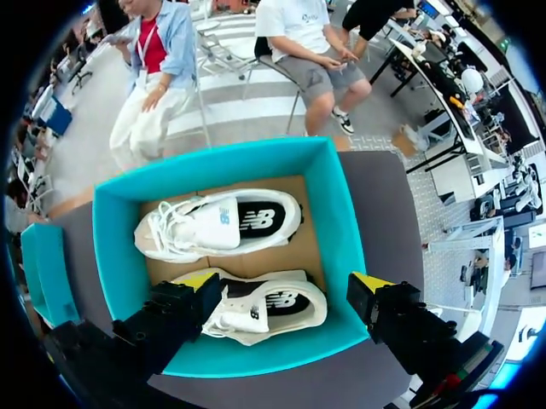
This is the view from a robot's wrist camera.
- What's the range from the camera to the point at <267, 281>? Answer in meters.
= 0.242
- What's the range from the camera to the shoebox near <332, 213>? Answer in meters.
= 0.260
- What's the range from the camera to the point at <186, 198>? Answer in meters.
= 0.305
- What's the range from the camera to the point at <385, 202>? Answer in meters.
= 0.397
- What's the range from the camera to the point at <300, 314>? Answer in meters.
= 0.251
